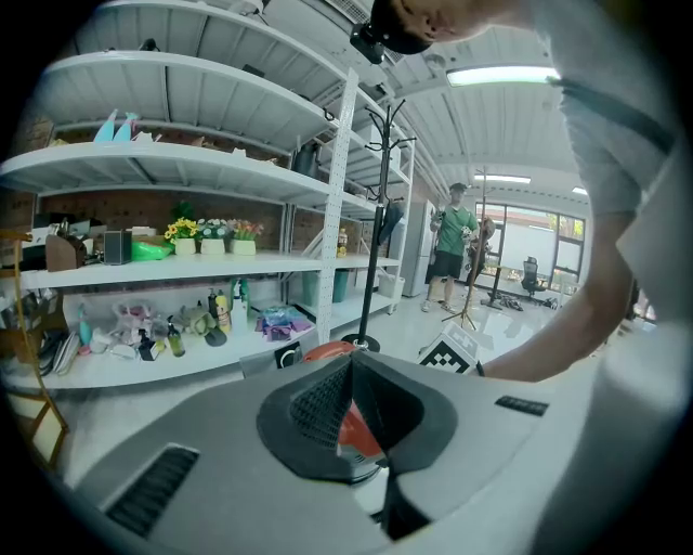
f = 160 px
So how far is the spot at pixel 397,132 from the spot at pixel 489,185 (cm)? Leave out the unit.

435.5

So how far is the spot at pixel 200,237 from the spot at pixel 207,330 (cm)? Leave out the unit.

49.2

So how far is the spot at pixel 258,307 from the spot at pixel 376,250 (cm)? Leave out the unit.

96.4

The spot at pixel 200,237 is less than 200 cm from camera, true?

yes

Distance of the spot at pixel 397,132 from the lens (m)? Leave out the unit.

1.193

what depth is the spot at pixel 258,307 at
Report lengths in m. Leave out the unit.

1.150

